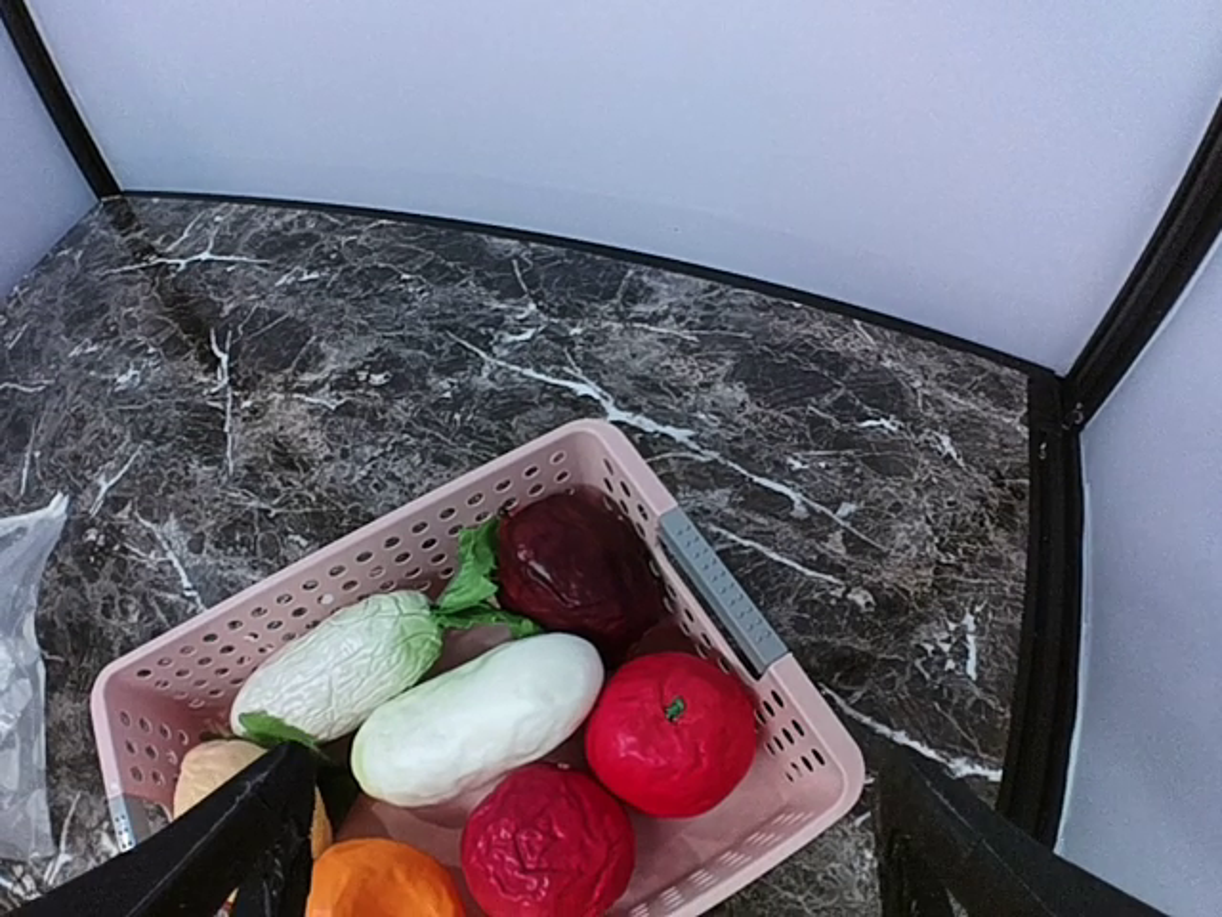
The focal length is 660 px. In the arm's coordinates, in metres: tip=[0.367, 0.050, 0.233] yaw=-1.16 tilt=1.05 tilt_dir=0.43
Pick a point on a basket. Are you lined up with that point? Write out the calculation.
Basket: at (163, 696)
Going straight down, the gripper lands at: (617, 830)
Gap right in the image: about -0.231 m
Gap up in the image: about 0.044 m
Image right, in the arm's axes = (cos(yaw), sin(yaw)) = (cos(-1.16), sin(-1.16)) = (0.399, -0.917)
Image up, in the arm's axes = (-sin(yaw), cos(yaw)) = (0.917, 0.399)
Move = gap right * image right + gap up * image up = -0.231 * (0.399, -0.917) + 0.044 * (0.917, 0.399) = (-0.052, 0.229) m
New position = tip + move = (0.367, 0.050) + (-0.052, 0.229) = (0.315, 0.279) m
Distance to move = sqrt((-0.052)^2 + 0.229^2) = 0.235 m
Lined up (within 0.02 m)? 0.235 >= 0.02, so no
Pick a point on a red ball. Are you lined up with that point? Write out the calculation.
Red ball: at (548, 845)
Going straight down, the gripper lands at: (617, 830)
Gap right in the image: about -0.026 m
Gap up in the image: about -0.006 m
Image right, in the arm's axes = (cos(yaw), sin(yaw)) = (cos(-1.16), sin(-1.16)) = (0.399, -0.917)
Image up, in the arm's axes = (-sin(yaw), cos(yaw)) = (0.917, 0.399)
Move = gap right * image right + gap up * image up = -0.026 * (0.399, -0.917) + (-0.006) * (0.917, 0.399) = (-0.016, 0.021) m
New position = tip + move = (0.367, 0.050) + (-0.016, 0.021) = (0.351, 0.071) m
Distance to move = sqrt((-0.016)^2 + 0.021^2) = 0.026 m
Lined up (within 0.02 m)? 0.026 >= 0.02, so no
